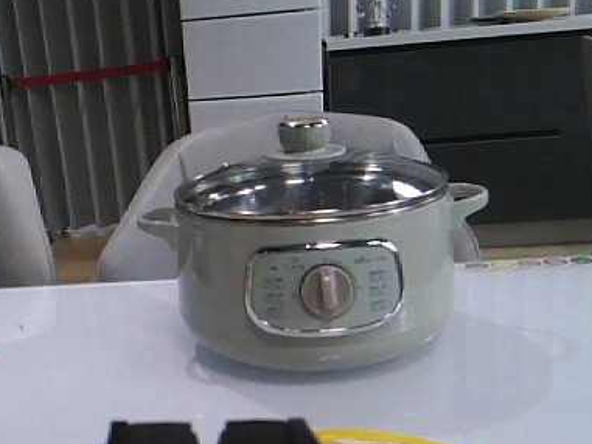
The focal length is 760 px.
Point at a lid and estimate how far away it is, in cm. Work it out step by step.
Pixel: (306, 191)
Opposite edges: (176, 200), (445, 176)
Size in the image = sqrt((445 - 176)^2 + (200 - 176)^2) = 270 px
Actual size: about 23.0 cm
Depth = focal length * actual size / size in the image = 760 * 23.0 / 270 = 64.7 cm
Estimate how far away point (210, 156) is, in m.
1.05
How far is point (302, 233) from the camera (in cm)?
56.9
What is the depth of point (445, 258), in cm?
62.6
